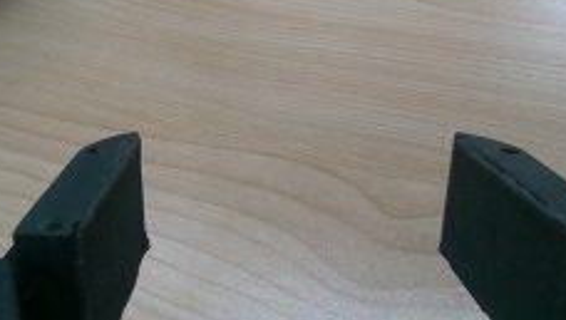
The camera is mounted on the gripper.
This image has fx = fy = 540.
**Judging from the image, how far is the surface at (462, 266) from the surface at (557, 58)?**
128 millimeters.

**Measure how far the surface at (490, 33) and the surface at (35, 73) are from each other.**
204 millimeters.

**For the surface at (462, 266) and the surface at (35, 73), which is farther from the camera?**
The surface at (35, 73).

